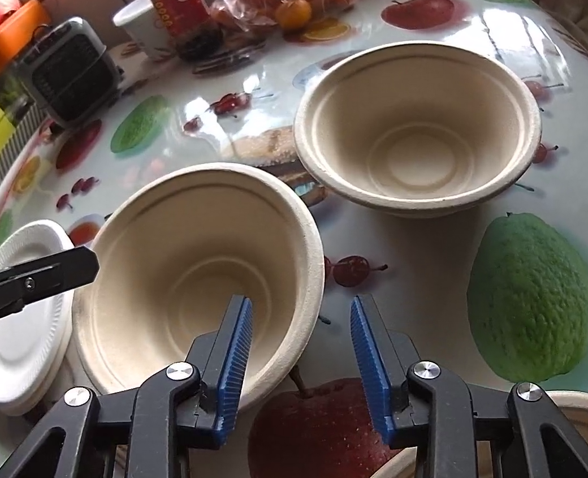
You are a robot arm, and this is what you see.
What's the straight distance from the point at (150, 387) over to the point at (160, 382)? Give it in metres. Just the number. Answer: 0.003
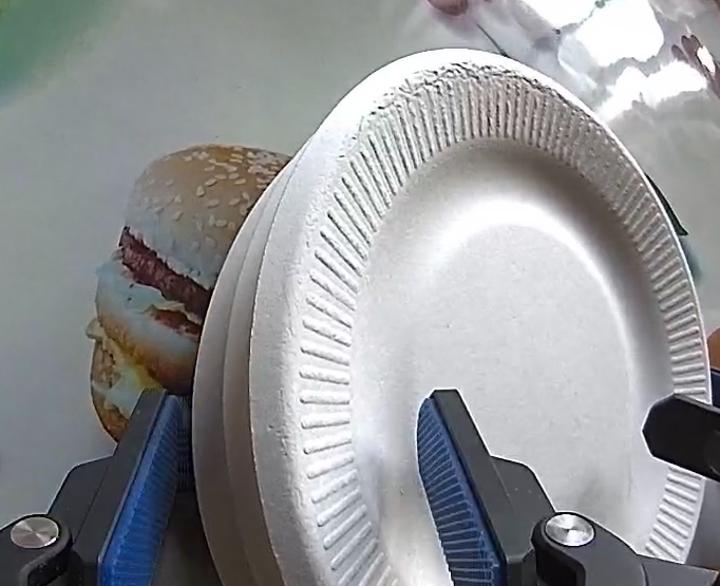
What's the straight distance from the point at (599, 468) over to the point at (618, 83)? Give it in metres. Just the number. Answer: 0.165
